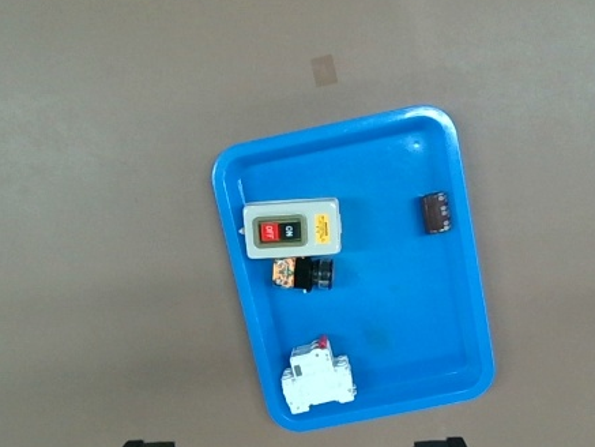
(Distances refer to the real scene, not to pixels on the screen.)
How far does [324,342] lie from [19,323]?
1.194 feet

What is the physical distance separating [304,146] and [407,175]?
0.387 feet

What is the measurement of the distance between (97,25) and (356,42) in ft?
0.911

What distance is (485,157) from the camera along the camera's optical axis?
1.893 feet

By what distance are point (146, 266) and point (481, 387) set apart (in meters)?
0.407

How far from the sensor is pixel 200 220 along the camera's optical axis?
1.993ft

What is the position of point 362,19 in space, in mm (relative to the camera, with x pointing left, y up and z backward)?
(-70, 214, -573)

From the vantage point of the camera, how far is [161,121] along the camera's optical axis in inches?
23.61

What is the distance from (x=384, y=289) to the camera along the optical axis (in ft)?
1.964

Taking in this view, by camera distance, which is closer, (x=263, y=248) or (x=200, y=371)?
(x=263, y=248)

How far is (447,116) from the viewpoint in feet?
1.804

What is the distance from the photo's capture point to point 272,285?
0.606 meters

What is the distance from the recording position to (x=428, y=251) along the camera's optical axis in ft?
1.933

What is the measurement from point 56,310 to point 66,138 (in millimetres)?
199

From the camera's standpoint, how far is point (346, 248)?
1.960ft

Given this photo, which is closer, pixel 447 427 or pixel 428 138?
pixel 428 138

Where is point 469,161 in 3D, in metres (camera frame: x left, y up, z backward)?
(-0.189, 0.068, -0.579)

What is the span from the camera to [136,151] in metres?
0.605

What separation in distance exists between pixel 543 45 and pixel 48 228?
1.917 ft

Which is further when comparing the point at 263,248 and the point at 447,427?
the point at 447,427

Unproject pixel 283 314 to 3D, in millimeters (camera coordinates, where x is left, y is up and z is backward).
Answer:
(15, -106, -610)
